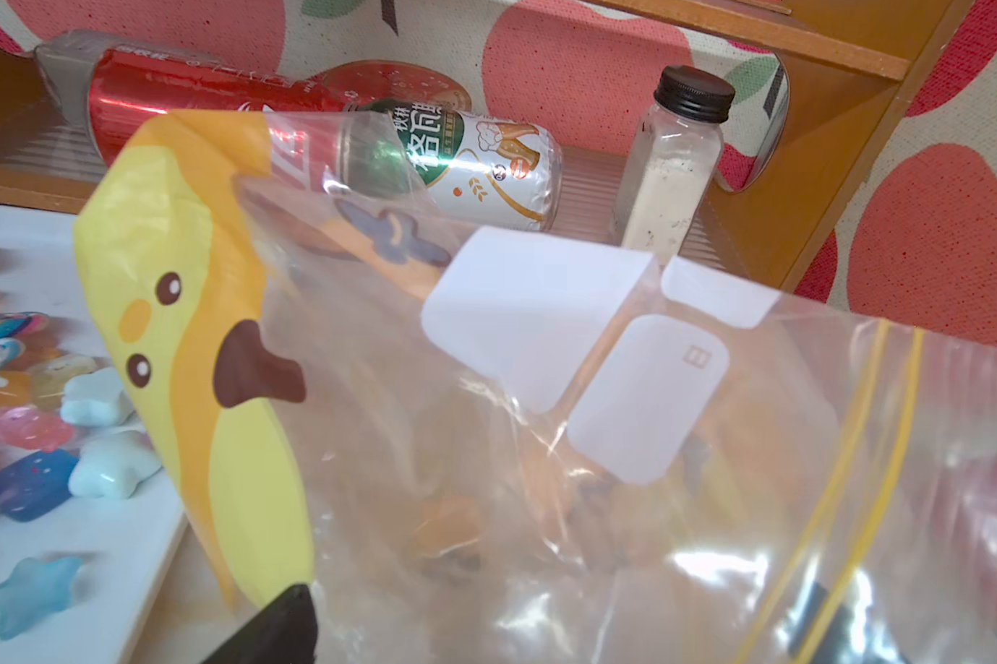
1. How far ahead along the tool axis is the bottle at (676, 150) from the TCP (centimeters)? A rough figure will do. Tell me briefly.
23 cm from the fingertips.
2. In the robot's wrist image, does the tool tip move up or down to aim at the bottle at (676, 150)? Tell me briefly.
Go up to aim at the bottle at (676, 150).
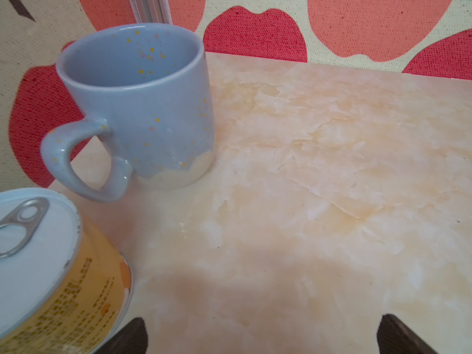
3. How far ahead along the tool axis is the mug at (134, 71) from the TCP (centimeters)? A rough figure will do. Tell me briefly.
15 cm from the fingertips.
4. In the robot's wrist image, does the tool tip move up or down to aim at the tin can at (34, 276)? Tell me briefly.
Go up to aim at the tin can at (34, 276).
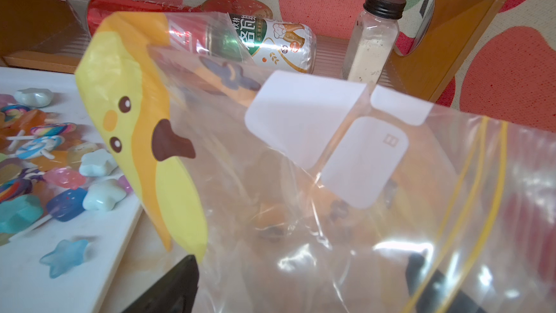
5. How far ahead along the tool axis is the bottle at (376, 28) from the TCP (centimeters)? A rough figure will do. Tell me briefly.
20 cm from the fingertips.
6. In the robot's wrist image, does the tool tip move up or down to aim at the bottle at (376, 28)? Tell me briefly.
Go up to aim at the bottle at (376, 28).
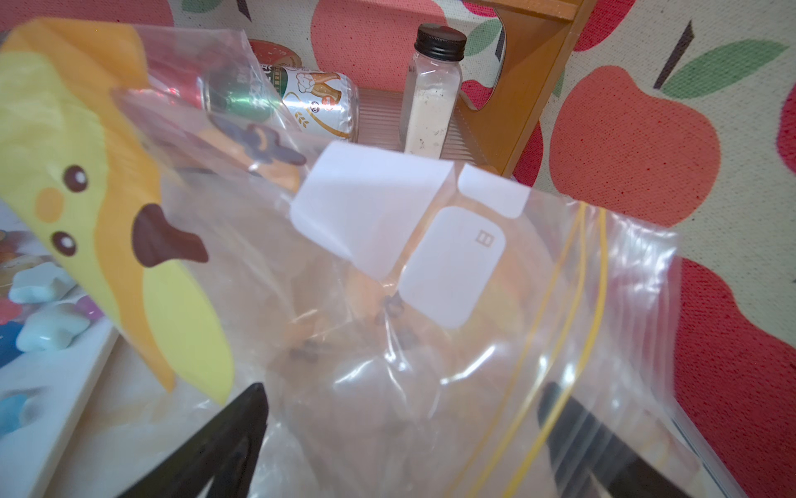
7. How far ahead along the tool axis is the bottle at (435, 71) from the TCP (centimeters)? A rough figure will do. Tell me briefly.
21 cm from the fingertips.
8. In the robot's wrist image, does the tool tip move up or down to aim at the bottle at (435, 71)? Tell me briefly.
Go up to aim at the bottle at (435, 71).
